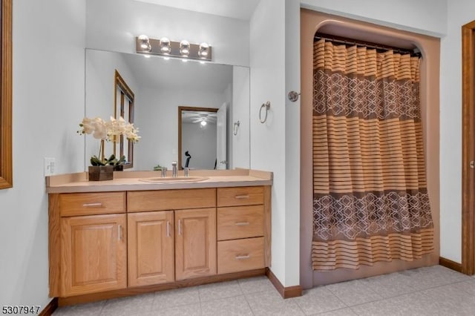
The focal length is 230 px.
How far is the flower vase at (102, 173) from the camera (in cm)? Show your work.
Endpoints: (88, 173), (113, 173)
Real size ≈ 20.5 cm
Size in the image = 113 - 88 = 25 px
Distance = focal length * real size / size in the image = 230 * 20.5 / 25 = 188.6 cm
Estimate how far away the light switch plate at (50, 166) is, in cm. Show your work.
Endpoints: (49, 157), (49, 175)
Real size ≈ 12.2 cm
Size in the image = 175 - 157 = 18 px
Distance = focal length * real size / size in the image = 230 * 12.2 / 18 = 155.9 cm
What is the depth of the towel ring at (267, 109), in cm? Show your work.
Endpoints: (268, 101), (261, 123)
Real size ≈ 20.5 cm
Size in the image = sqrt((268 - 261)^2 + (123 - 101)^2) = 23 px
Distance = focal length * real size / size in the image = 230 * 20.5 / 23 = 205.0 cm
